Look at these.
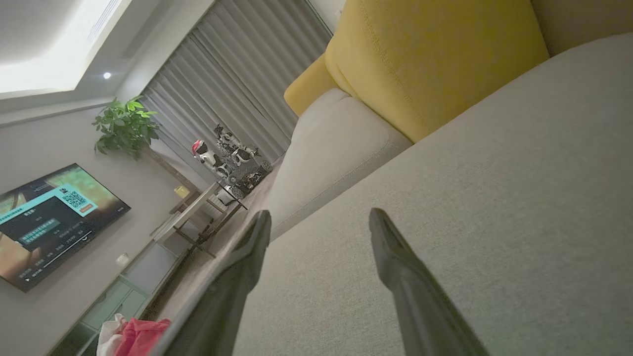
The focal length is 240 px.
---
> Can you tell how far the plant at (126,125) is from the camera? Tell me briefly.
Its depth is about 10 feet.
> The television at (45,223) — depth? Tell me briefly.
I'd say 7 feet.
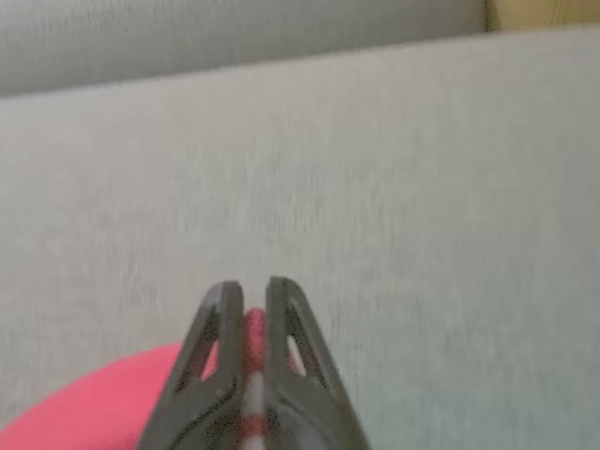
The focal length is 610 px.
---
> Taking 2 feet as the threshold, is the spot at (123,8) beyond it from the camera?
nope
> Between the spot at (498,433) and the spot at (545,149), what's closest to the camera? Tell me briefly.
The spot at (498,433).
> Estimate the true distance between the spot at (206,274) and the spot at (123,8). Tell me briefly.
It's about 1 foot.
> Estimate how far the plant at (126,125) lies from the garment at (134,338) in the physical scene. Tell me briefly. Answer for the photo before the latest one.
roughly 11 feet
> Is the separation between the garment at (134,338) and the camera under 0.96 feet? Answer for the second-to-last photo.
nope
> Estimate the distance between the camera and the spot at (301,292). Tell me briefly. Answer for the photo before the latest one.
Estimated at 1 foot.
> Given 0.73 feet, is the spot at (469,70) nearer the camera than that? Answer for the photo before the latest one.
nope
